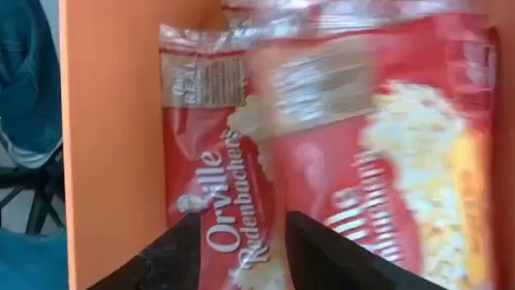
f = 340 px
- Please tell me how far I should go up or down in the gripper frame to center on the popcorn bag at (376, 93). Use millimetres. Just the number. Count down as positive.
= -36
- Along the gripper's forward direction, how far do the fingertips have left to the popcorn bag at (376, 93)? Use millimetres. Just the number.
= 39
